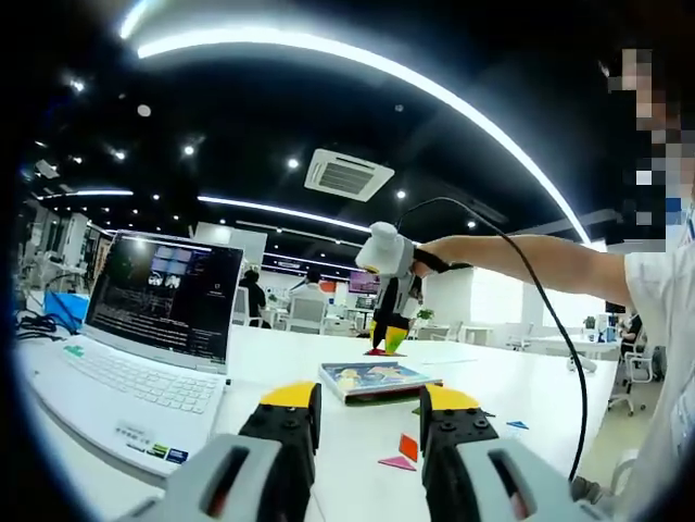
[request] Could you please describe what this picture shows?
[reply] The picture shows a wide-angle view of an office in which a person holds a gripper device over a white table bearing a laptop, a flat illustrated box and small colored pieces.
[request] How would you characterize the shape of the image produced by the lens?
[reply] Strongly curved, with dark corners
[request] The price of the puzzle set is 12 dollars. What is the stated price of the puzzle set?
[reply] 12 dollars
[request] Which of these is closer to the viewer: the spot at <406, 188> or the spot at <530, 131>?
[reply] spot at <530, 131>
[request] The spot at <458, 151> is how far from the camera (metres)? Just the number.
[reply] 2.06
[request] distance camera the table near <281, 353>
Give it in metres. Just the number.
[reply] 0.51
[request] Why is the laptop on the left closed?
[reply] The laptop is not closed; it is open with its screen lit.
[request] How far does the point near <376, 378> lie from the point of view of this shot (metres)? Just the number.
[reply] 0.38
